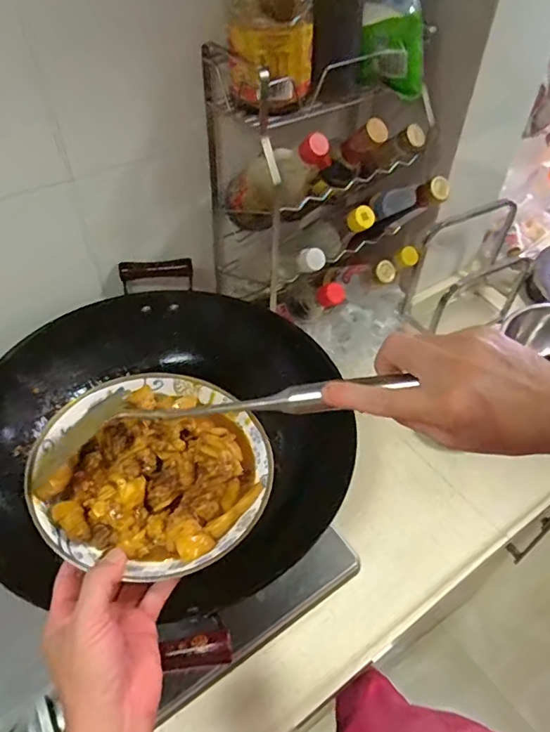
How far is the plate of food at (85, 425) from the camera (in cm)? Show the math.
Endpoints: (23, 478), (274, 478)
Actual size ≈ 23.0 cm
Size in pixels = 274 − 23 = 251 px
Focal length ≈ 520 px
Distance = focal length × actual size ÷ size in pixels = 520 × 23.0 ÷ 251 = 47.6 cm
